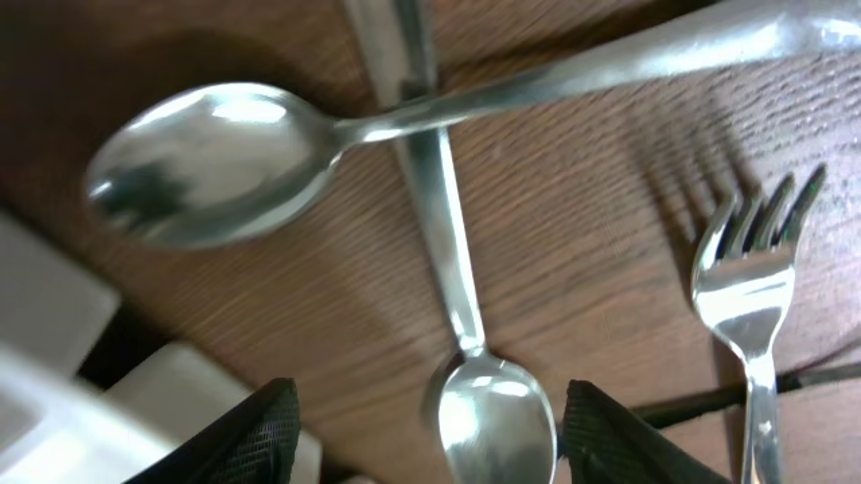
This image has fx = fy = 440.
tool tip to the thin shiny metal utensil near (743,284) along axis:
36 millimetres
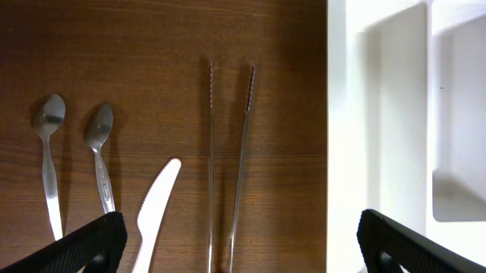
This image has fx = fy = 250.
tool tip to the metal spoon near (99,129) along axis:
141 millimetres
